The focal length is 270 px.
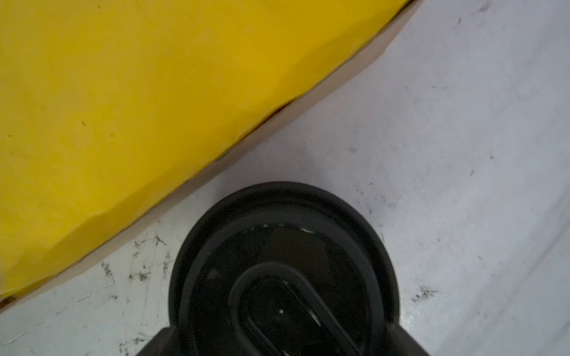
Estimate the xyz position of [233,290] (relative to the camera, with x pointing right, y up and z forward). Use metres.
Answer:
(-0.019, -0.037, 0.095)

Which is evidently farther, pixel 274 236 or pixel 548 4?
pixel 548 4

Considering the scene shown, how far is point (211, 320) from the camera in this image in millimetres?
97

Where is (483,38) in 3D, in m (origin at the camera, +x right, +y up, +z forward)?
(0.102, 0.067, 0.144)

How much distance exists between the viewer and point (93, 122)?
0.346 ft

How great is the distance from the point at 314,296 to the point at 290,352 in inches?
0.91

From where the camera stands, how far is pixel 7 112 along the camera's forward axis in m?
0.105

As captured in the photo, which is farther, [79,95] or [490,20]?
[490,20]

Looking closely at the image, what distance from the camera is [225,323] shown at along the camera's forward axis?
0.097 meters

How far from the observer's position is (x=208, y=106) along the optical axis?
0.103m

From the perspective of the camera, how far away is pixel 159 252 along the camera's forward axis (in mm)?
149

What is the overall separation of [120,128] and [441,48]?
15.8cm

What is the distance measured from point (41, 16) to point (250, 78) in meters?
0.086

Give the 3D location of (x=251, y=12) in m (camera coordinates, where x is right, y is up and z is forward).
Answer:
(-0.013, 0.059, 0.104)

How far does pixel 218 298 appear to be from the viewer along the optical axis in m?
0.097

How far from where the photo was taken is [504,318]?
147mm

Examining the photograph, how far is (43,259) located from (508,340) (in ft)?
0.741

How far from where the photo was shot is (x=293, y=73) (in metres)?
0.102

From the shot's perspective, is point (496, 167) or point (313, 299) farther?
point (496, 167)

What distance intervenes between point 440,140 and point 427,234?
4.7cm

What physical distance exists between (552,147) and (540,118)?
0.016 metres
